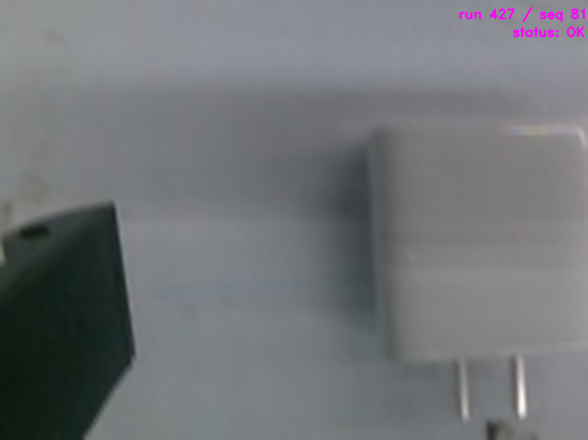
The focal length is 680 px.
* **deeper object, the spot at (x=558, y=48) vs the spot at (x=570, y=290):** spot at (x=558, y=48)
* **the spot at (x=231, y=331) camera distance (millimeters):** 163
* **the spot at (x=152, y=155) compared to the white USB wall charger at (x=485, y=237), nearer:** white USB wall charger at (x=485, y=237)
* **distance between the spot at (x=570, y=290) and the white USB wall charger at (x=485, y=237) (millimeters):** 20
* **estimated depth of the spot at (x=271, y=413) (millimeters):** 163
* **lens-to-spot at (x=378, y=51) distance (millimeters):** 160
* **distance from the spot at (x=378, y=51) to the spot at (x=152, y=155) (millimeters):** 58
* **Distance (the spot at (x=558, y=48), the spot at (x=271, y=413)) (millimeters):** 110
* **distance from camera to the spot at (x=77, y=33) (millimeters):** 165
